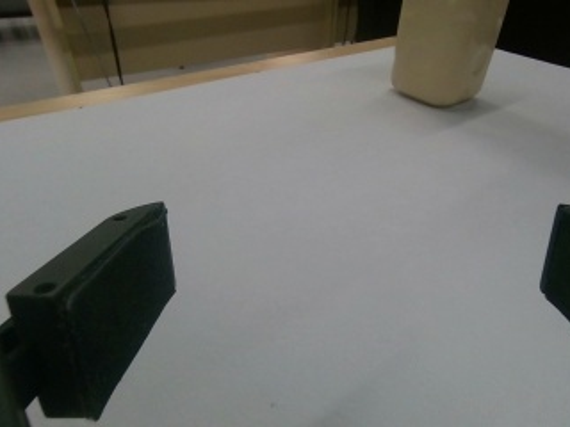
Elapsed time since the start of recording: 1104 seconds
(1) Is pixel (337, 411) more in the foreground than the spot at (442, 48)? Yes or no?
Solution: yes
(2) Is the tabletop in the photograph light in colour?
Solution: Yes, the tabletop is light in colour.
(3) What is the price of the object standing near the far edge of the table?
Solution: The photograph cannot show that.
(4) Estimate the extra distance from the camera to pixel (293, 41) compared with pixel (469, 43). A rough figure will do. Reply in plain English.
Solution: Pixel (293, 41) sits deeper in the scene than pixel (469, 43), by 147 centimetres.
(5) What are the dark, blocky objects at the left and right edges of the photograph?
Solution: The gripper's fingers.
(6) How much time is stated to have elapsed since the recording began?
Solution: 1104 seconds.
